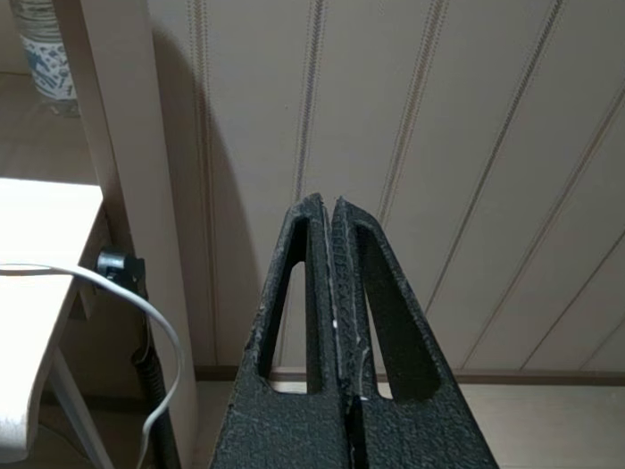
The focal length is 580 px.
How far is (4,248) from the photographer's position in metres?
0.420

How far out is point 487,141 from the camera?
0.746 m

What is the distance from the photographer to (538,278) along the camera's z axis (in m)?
1.004

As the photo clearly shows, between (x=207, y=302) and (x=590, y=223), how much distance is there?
25.67 inches

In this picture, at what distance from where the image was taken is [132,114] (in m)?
0.495

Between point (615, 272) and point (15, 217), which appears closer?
point (15, 217)

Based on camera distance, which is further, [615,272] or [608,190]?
[615,272]

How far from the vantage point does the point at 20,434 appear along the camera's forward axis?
1.206 feet

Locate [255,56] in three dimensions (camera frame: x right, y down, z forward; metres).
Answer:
(-0.063, -0.195, 0.634)

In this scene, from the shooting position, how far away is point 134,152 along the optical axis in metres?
0.510

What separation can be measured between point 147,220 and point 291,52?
24.0 centimetres

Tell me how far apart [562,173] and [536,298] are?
1.107ft

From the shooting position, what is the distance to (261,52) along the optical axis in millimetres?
630

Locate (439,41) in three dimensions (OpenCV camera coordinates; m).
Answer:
(0.136, -0.207, 0.629)

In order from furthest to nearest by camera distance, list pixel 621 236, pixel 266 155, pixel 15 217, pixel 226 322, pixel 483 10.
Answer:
pixel 226 322 > pixel 621 236 > pixel 266 155 > pixel 483 10 > pixel 15 217

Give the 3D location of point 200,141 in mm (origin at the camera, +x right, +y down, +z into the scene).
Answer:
(-144, -118, 730)

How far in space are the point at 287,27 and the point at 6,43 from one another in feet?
0.936

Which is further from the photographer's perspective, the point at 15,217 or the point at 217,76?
the point at 217,76

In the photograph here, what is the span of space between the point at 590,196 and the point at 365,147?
33.8 cm

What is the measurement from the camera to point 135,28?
48.6 cm

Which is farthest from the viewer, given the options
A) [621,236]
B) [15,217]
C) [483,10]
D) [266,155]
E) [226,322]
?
[226,322]

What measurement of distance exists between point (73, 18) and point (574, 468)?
1.295 m

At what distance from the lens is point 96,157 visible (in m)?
0.449
